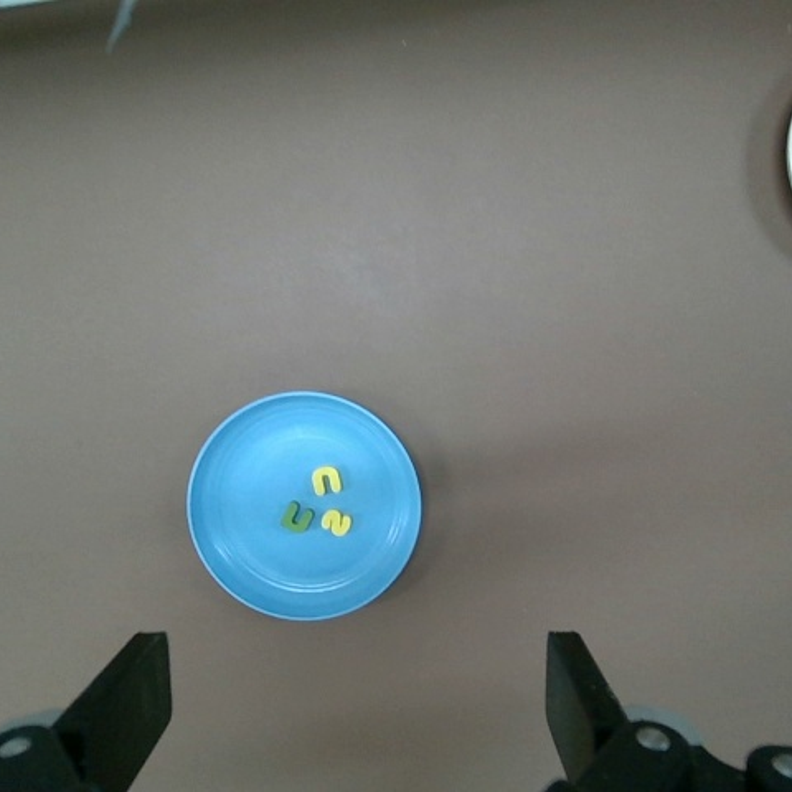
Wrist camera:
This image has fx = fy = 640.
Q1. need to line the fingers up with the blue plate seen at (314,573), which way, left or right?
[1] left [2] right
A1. [1] left

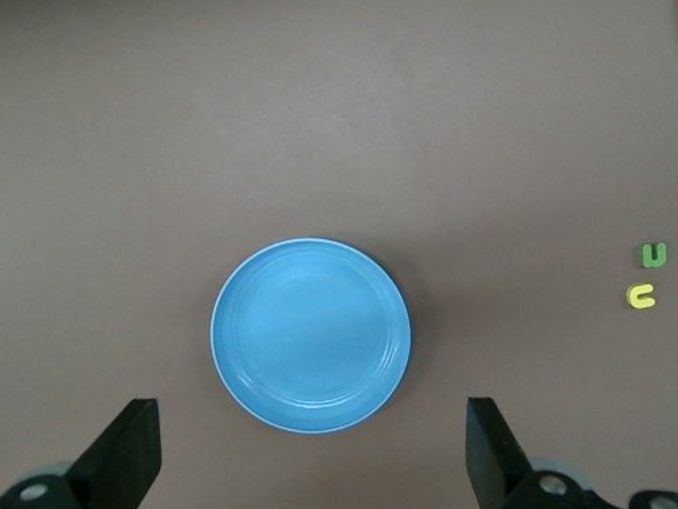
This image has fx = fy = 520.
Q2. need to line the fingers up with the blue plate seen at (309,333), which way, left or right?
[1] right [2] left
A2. [2] left

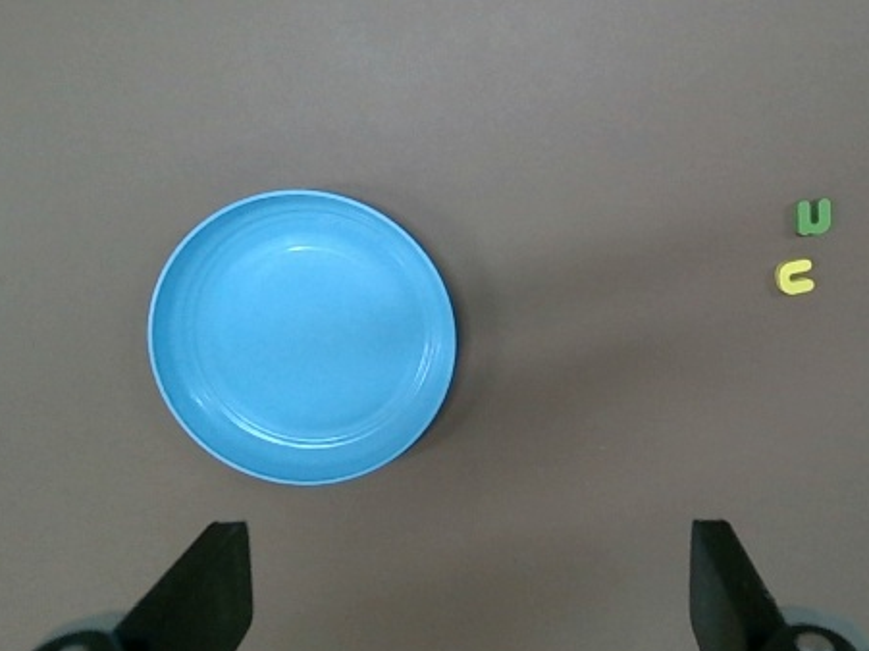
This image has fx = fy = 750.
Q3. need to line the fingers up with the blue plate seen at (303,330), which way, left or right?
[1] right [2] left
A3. [2] left

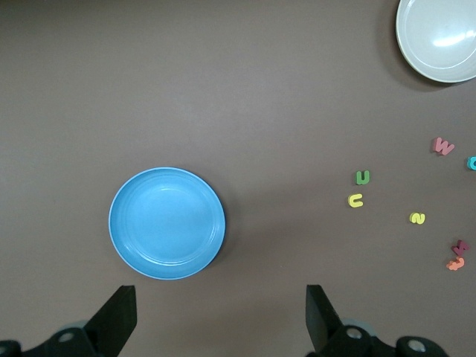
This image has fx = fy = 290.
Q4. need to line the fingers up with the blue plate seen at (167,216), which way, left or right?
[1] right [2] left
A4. [2] left

